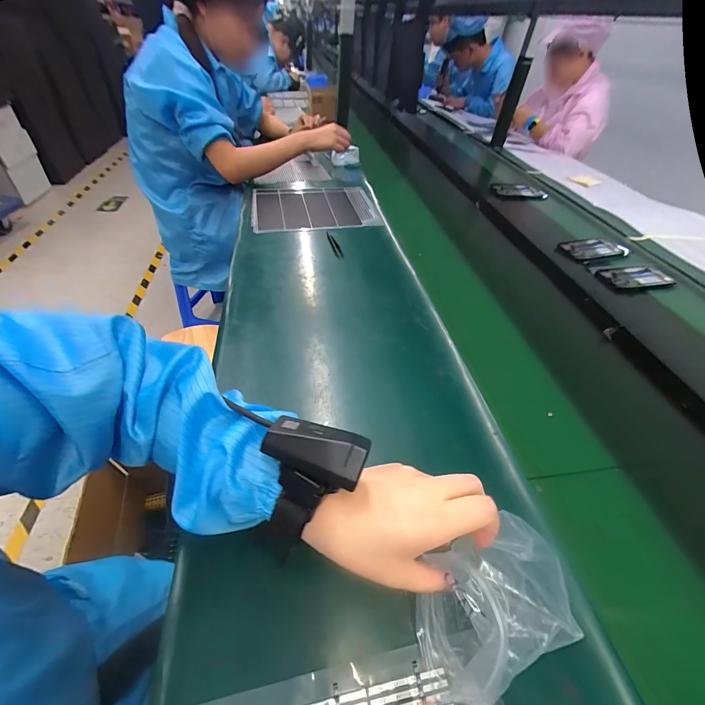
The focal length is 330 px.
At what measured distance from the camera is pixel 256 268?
64.8cm

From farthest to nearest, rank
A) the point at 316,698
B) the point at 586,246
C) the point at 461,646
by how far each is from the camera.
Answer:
the point at 586,246 > the point at 461,646 > the point at 316,698

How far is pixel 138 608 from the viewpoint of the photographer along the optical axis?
0.37 m

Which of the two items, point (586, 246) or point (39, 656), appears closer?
point (39, 656)

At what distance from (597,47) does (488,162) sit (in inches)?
27.08

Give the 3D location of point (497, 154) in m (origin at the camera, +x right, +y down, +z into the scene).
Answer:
(0.614, -0.838, 1.407)

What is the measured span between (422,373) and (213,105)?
3.092 ft

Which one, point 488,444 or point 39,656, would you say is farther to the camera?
point 488,444

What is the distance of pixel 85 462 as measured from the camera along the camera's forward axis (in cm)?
24.1

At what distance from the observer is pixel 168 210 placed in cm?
101.6

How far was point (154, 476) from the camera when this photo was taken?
3.104ft

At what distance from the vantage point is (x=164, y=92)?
0.83 meters

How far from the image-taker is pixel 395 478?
0.25 m

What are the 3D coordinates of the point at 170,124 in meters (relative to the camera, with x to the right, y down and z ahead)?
(-0.487, -0.608, 0.889)

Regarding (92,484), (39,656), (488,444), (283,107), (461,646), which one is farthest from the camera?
(283,107)

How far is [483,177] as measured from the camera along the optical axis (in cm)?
150.3

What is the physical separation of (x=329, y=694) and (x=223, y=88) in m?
1.35

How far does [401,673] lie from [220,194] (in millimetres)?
1149

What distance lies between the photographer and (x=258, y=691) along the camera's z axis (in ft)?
0.81

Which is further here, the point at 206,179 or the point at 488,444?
the point at 206,179

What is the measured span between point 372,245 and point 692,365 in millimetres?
667

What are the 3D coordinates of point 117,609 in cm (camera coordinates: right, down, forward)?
(-25.0, 27.4, 35.4)

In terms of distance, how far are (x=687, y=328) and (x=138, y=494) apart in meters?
1.36
